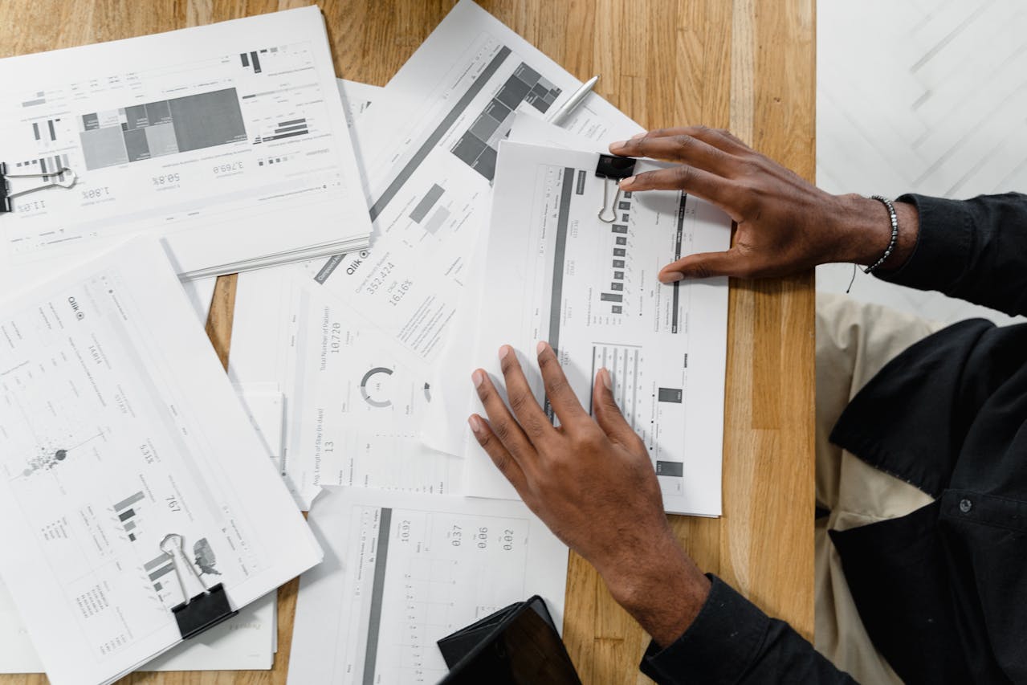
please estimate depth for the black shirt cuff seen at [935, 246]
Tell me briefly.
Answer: Roughly 34.7 in from the viewpoint.
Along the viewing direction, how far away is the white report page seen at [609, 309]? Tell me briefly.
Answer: Approximately 34.6 in.
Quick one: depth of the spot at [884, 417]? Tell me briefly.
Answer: About 38.4 in.
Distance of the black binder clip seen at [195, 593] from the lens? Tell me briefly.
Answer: 32.8 in or so.
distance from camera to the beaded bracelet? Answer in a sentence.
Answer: It's roughly 35.0 in from the lens.
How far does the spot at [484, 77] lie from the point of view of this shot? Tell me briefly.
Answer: Maybe 36.1 in.
